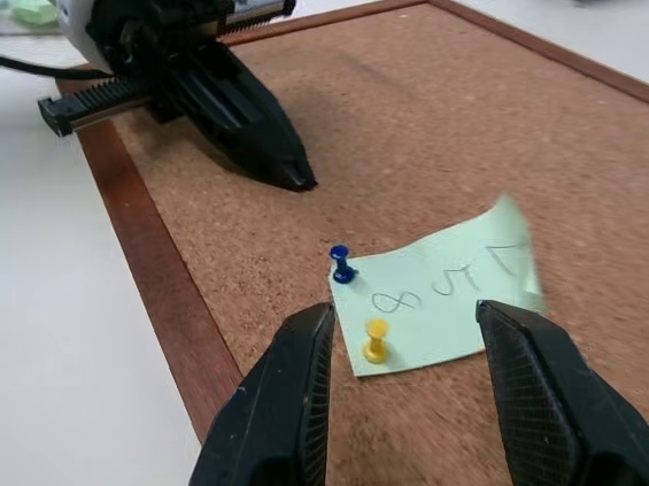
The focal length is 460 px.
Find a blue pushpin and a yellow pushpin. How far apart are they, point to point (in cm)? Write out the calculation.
Blue pushpin: at (346, 272), depth: about 16.0 cm
Yellow pushpin: at (373, 351), depth: about 13.8 cm
Gap across the image: about 2.6 cm
Depth gap = 16.0 - 13.8 = 2.2 cm
Distance = sqrt(gap across the image^2 + depth gap^2) = sqrt(2.6^2 + 2.2^2) = 3.4 cm
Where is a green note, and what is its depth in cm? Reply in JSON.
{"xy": [425, 286], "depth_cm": 15.9}
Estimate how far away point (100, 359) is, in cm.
14.4
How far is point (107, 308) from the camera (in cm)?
15.7
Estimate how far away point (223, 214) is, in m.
0.187
